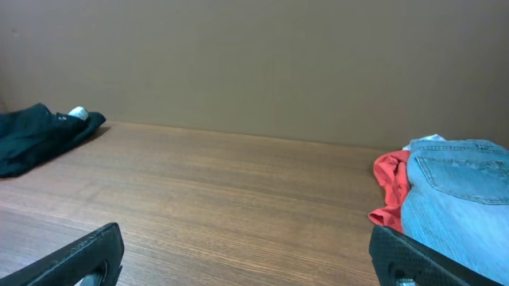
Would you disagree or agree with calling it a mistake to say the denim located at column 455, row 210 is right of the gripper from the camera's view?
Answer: Disagree
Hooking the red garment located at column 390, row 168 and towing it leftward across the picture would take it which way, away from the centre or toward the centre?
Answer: Toward the centre
